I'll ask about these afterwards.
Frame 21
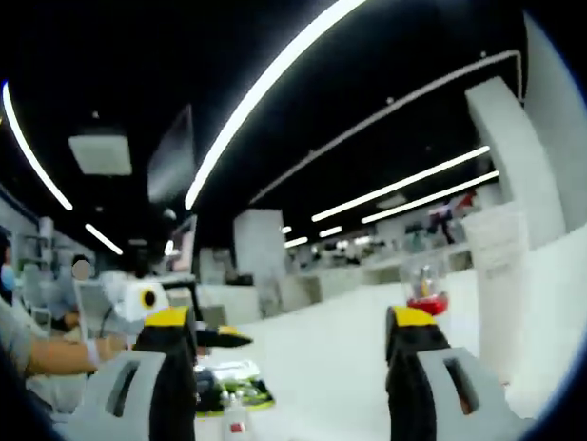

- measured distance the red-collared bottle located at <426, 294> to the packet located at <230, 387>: 1.0 feet
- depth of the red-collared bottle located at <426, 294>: 0.4 feet
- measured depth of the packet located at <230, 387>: 0.7 feet
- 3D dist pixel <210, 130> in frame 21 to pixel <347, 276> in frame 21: 9.5 feet
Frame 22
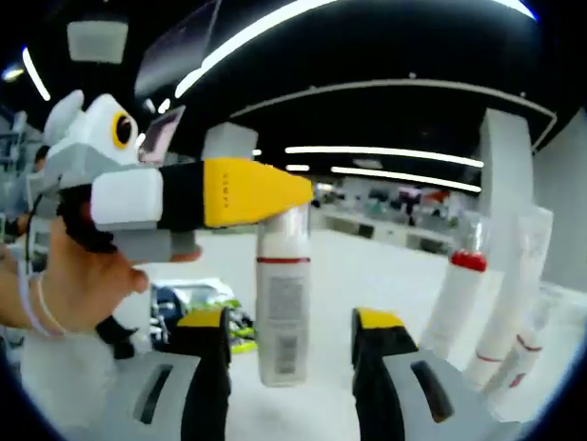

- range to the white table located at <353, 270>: 1.5 feet
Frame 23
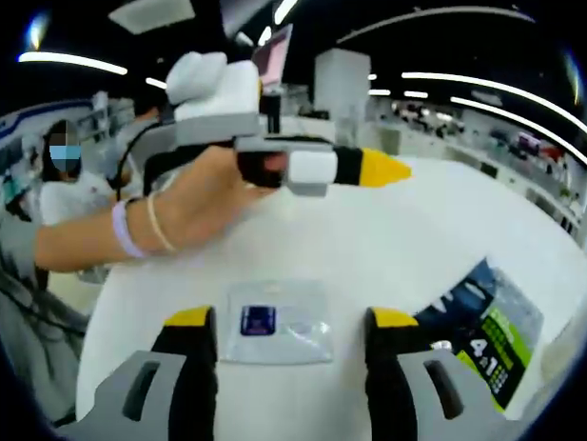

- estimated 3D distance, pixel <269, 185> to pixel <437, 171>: 1.8 feet
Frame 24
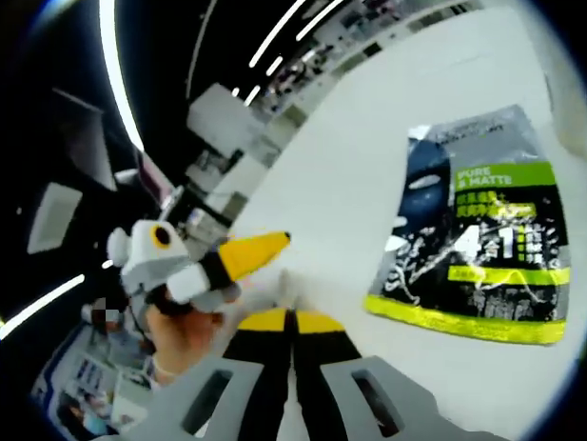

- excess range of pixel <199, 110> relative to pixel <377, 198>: 11.0 feet
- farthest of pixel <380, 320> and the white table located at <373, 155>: the white table located at <373, 155>
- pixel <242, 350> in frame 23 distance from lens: 0.3 feet
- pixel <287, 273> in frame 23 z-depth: 0.5 feet
